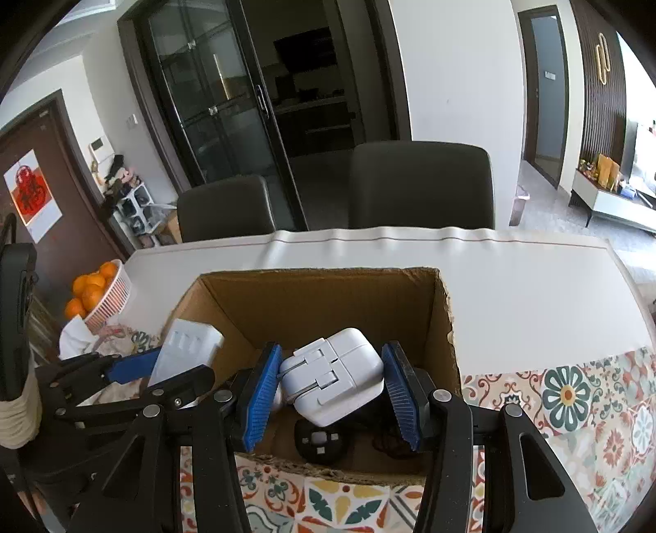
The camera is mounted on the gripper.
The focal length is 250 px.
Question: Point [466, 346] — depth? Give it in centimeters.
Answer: Approx. 28.4 cm.

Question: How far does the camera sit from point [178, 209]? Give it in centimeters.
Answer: Approx. 66.9 cm.

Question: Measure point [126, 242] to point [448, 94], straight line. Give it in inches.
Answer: Approx. 95.9 in.

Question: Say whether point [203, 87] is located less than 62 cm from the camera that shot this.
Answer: No.

